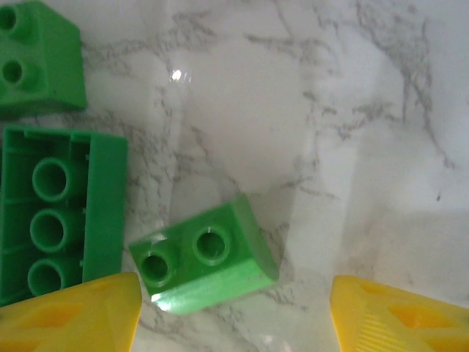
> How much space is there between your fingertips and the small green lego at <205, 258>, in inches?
1.1
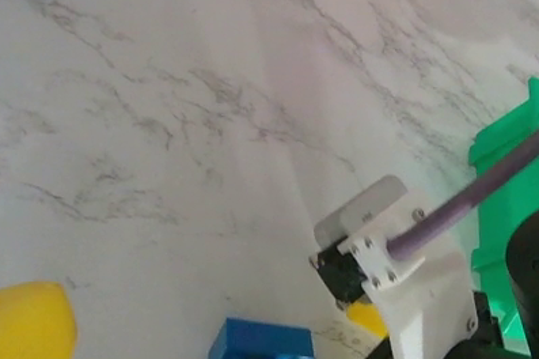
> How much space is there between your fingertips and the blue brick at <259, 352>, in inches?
7.7
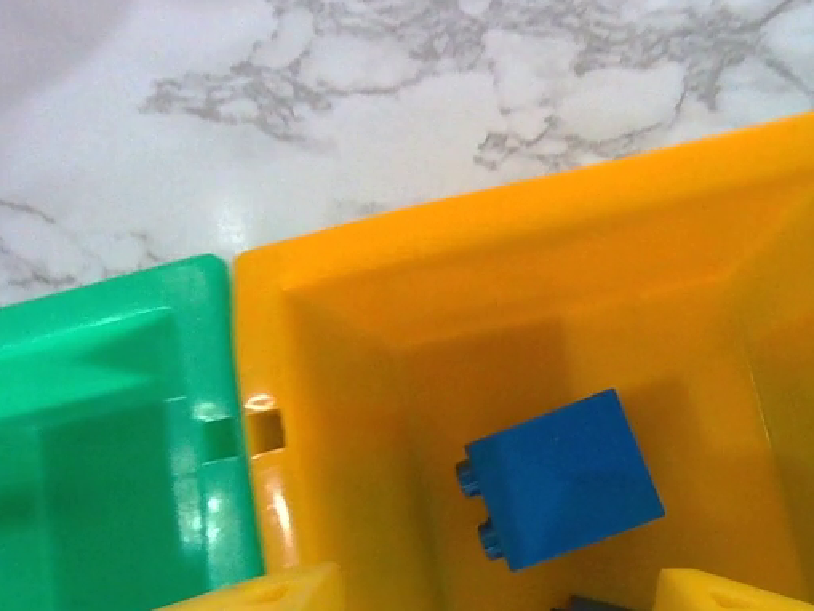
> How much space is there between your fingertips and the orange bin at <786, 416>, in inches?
4.0
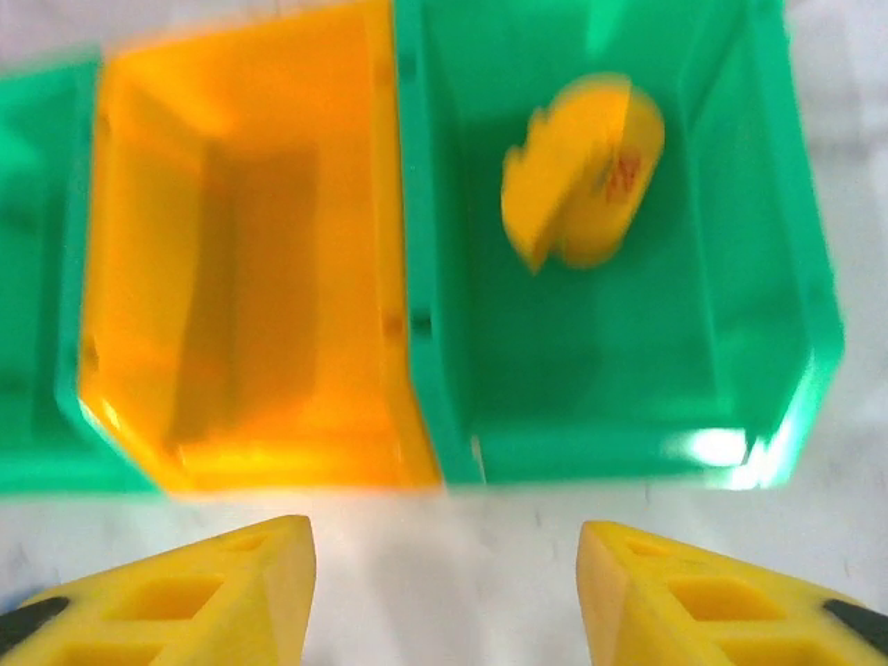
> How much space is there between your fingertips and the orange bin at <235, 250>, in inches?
8.9
